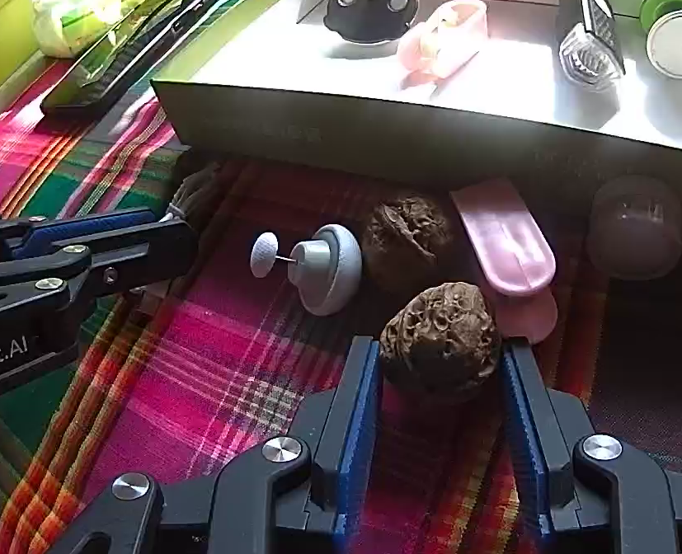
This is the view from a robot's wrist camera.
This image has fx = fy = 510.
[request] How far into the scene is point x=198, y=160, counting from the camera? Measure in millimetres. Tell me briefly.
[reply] The camera is 211 millimetres from point x=198, y=160.
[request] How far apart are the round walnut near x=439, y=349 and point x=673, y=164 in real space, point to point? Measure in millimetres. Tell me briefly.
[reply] I get 80 millimetres.
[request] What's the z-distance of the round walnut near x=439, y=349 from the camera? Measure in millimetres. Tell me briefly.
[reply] 108 millimetres.
